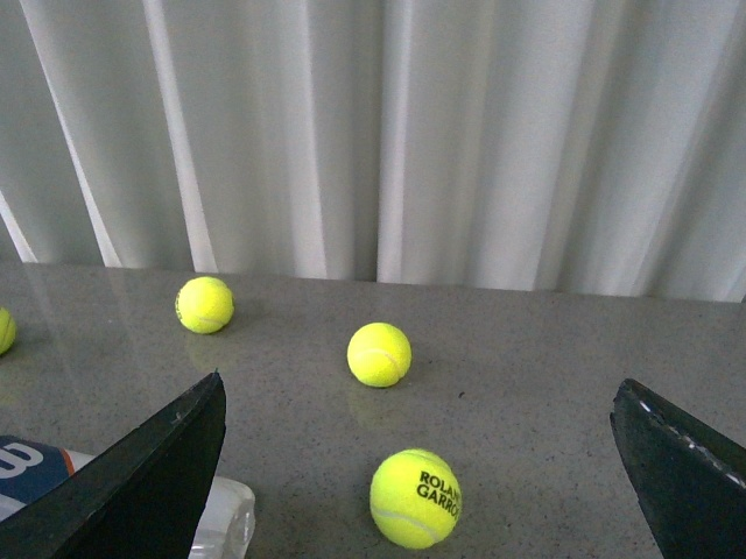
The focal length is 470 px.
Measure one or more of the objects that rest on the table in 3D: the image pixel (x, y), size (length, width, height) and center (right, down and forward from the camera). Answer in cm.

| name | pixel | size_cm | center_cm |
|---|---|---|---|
| yellow tennis ball | [415, 497] | [6.0, 5.6, 6.3] | [3.1, 17.1, 33.8] |

